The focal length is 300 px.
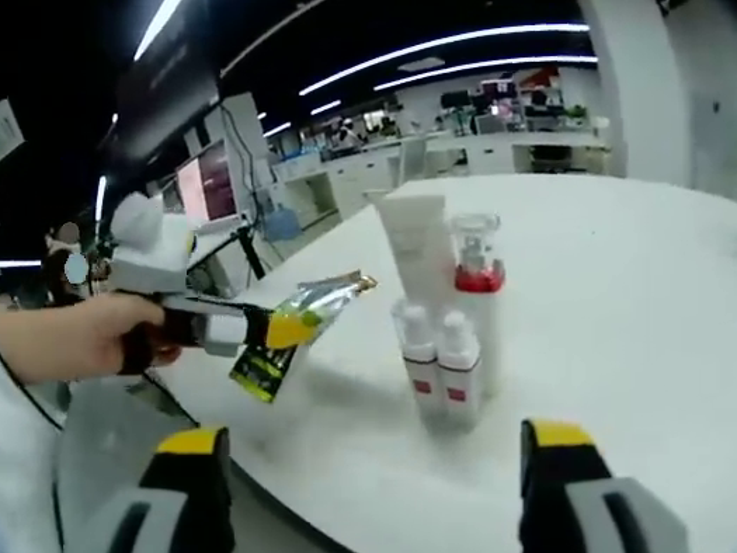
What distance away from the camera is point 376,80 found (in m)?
4.74

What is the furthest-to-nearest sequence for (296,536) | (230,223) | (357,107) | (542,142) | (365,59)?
(357,107)
(365,59)
(542,142)
(230,223)
(296,536)

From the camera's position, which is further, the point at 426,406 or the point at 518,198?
the point at 518,198

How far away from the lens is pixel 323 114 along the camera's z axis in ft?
16.78

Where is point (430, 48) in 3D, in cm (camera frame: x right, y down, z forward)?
(103.8, -402.8, 392.9)

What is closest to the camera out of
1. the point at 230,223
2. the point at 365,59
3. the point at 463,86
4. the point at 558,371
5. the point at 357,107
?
the point at 558,371

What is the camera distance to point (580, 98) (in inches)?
136.82

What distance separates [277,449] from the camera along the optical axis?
25.7 cm

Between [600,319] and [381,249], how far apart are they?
18.21 inches

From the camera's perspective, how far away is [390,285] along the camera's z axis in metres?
0.49

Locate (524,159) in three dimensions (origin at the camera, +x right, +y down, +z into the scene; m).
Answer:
(1.422, -1.107, 2.293)

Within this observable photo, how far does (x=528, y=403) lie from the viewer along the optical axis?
22.6 centimetres

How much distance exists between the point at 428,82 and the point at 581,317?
226.13 inches

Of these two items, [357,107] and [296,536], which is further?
[357,107]

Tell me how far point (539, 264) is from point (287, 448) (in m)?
0.44

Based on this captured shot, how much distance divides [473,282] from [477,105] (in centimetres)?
514.8

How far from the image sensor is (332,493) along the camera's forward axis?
0.662 ft

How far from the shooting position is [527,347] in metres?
0.28

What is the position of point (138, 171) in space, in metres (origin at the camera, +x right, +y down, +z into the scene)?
(-0.785, -0.373, 0.731)

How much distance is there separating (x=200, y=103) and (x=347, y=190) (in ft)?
8.42

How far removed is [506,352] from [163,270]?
33.4 centimetres

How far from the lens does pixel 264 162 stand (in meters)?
3.74
